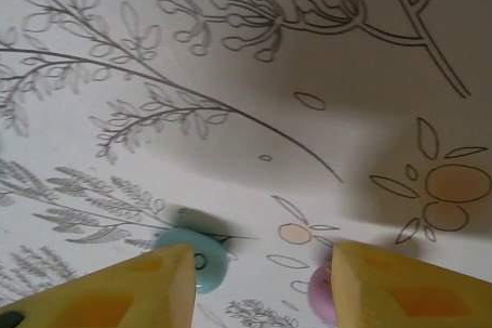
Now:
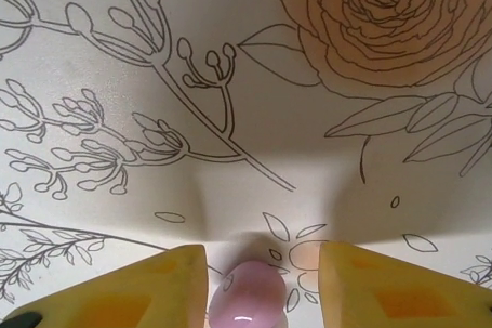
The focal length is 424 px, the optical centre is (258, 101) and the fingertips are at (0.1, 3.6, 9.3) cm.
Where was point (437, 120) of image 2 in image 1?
out of view
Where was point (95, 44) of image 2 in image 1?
out of view
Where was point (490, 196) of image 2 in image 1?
out of view
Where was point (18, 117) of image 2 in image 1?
out of view
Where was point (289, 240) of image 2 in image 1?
[434, 159]
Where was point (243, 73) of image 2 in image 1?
out of view
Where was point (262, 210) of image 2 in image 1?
[418, 115]
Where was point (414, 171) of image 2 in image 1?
out of view
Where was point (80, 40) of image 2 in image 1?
out of view
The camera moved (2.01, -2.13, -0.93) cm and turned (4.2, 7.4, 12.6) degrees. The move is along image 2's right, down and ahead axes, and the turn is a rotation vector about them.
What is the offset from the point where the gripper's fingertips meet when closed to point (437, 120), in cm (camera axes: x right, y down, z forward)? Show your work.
Same point in image 1: out of view, so can't triangulate
Estimated depth ≈ 8.0 cm
Right of the camera = (x − centre x) × depth / focal length = (437 − 258) × 8.0 / 424 = 3.4 cm
Down from the camera = (y − centre y) × depth / focal length = (120 − 101) × 8.0 / 424 = 0.4 cm
From the fingertips = (right, down, depth) − fingertips = (3.4, 0.4, 8.0) − (0.1, 3.6, 9.3) = (3.3, -3.2, -1.3) cm
Between the fingers? no
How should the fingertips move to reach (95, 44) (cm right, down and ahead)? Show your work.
Same point in image 1: out of view, so can't triangulate
Estimated depth ≈ 7.5 cm
Right of the camera = (x − centre x) × depth / focal length = (95 − 258) × 7.5 / 424 = -2.9 cm
Down from the camera = (y − centre y) × depth / focal length = (44 − 101) × 7.5 / 424 = -1.0 cm
From the fingertips = (right, down, depth) − fingertips = (-2.9, -1.0, 7.5) − (0.1, 3.6, 9.3) = (-3.0, -4.6, -1.8) cm
Between the fingers? no
